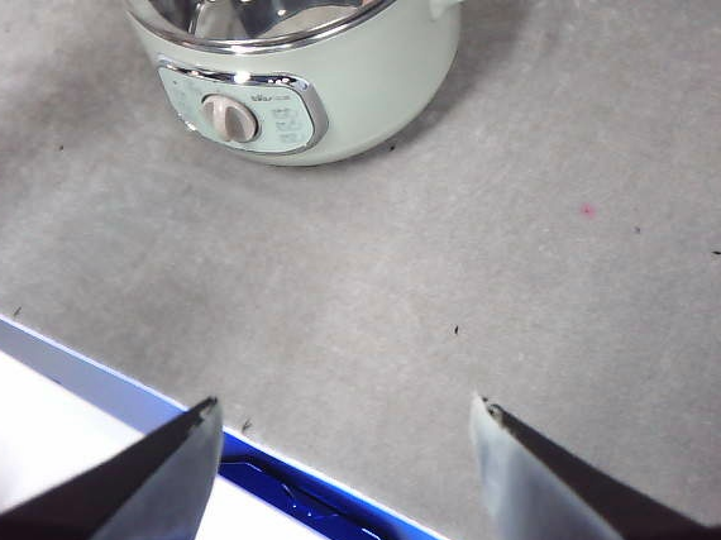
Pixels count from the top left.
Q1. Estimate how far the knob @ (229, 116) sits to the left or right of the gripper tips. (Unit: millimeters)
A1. left: 86 millimeters

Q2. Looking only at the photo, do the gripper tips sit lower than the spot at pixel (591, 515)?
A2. no

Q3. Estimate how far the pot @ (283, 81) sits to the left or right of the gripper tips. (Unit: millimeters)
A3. left: 45 millimeters

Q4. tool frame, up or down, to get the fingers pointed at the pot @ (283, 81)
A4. up

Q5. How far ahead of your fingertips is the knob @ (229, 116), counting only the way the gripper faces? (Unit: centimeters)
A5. 29 centimeters

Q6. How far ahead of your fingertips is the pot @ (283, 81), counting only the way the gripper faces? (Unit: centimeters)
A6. 27 centimeters

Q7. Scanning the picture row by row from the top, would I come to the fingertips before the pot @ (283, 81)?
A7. no

